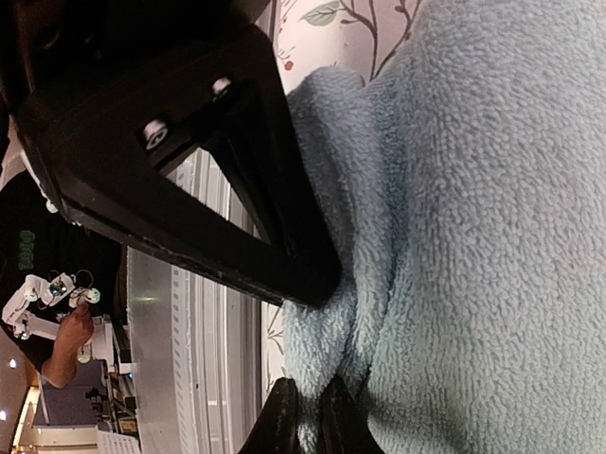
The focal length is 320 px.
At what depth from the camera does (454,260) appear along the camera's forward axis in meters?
0.068

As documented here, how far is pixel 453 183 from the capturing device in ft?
0.222

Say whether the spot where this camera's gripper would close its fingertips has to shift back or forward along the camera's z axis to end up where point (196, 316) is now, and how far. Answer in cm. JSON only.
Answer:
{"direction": "forward", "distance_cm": 13.6}

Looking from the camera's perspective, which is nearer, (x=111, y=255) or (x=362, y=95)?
(x=362, y=95)

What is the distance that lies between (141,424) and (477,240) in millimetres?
708

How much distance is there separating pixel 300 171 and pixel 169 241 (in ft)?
0.131

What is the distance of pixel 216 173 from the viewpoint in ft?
0.710

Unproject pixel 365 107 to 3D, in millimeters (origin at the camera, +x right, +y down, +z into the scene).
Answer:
(18, -35, 91)

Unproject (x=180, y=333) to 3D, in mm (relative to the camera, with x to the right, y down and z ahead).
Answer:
(-109, 96, 260)

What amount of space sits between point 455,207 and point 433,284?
0.063ft

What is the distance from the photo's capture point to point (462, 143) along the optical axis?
6.5 cm

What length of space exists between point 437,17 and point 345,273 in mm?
73

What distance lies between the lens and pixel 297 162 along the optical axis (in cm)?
8.7

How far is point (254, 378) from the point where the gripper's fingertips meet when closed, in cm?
8.9

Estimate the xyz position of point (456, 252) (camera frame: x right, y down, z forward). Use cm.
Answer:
(3.4, 0.6, 6.7)

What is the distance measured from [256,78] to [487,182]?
0.060 metres

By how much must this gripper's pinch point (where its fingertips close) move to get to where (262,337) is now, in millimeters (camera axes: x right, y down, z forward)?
(-22, 5, 63)

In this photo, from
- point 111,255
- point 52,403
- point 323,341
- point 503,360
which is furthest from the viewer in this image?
point 52,403

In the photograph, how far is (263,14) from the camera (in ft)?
0.618

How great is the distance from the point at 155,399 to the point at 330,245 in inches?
16.56

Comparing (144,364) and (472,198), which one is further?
(144,364)

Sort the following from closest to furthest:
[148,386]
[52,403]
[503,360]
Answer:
[503,360], [148,386], [52,403]

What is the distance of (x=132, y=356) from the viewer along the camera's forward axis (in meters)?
0.561

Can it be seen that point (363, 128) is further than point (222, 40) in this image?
Yes

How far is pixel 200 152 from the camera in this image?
0.807 ft

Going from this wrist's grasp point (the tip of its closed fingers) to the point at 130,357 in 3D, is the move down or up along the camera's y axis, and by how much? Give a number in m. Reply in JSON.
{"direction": "down", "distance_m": 0.228}

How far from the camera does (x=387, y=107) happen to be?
0.090m
